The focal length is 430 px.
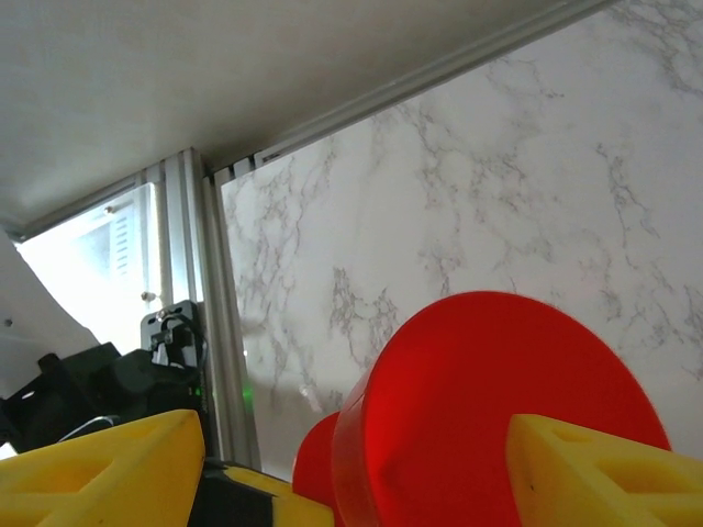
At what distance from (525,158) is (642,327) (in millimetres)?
175

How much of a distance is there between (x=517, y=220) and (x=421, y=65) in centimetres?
24.8

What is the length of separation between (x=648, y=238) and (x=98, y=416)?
43.3cm

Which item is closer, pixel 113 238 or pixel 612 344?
pixel 612 344

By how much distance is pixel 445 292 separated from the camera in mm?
379

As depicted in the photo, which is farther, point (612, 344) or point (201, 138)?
point (201, 138)

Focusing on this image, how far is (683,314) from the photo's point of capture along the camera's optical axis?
31.4 centimetres

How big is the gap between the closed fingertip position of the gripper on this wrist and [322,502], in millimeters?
159

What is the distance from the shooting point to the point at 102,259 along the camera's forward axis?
1.791ft

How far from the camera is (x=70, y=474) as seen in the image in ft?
0.238

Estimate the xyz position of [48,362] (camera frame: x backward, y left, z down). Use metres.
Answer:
(-0.301, 0.213, 0.067)

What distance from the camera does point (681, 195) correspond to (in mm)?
343

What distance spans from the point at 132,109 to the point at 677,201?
0.544 metres

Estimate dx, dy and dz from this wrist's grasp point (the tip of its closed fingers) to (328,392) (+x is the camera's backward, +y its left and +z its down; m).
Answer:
(-0.290, 0.020, 0.075)

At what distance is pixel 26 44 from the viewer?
0.397 m

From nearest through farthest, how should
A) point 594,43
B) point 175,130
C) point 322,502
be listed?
point 322,502 < point 594,43 < point 175,130

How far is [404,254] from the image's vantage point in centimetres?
40.6

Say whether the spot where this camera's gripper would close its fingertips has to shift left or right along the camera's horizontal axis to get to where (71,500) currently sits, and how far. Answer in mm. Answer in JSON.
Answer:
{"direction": "left", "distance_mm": 39}

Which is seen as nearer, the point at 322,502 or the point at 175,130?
the point at 322,502

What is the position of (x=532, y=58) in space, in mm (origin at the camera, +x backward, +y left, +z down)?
(-436, -184, -212)

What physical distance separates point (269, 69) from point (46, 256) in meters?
0.400

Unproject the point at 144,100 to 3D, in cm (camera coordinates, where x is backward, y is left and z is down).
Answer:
(-48.0, 23.1, -18.7)

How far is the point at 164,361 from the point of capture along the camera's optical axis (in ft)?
1.429

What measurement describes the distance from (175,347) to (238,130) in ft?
0.933

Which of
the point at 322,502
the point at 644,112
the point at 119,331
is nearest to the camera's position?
the point at 322,502

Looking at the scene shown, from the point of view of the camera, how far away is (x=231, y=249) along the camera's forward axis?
47.8 cm

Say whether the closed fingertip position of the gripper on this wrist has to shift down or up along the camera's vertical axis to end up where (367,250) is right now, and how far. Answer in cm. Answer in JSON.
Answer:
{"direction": "up", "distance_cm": 5.2}
